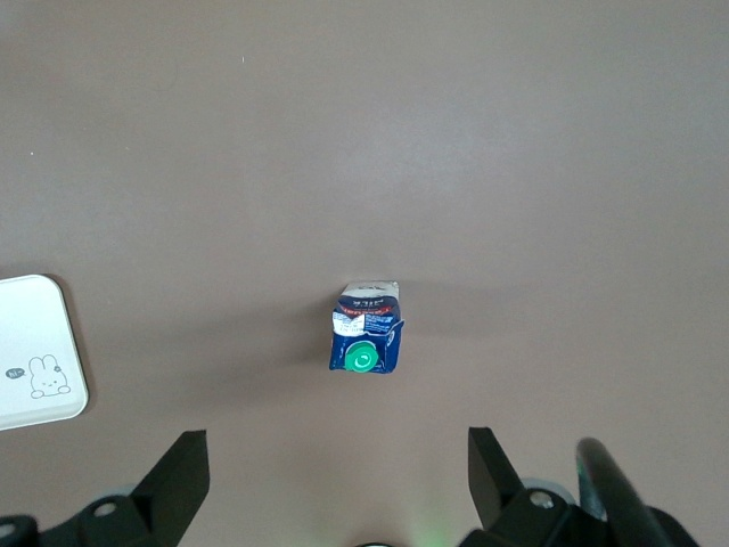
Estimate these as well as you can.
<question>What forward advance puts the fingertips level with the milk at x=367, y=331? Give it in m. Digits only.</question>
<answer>0.282</answer>
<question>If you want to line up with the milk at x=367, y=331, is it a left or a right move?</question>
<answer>right</answer>
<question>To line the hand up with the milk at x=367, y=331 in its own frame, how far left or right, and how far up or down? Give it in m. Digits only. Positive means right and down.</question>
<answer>[0.014, 0.029]</answer>
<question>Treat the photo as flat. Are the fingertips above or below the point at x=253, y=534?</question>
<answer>above</answer>
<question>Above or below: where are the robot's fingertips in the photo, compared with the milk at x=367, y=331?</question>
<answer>below</answer>
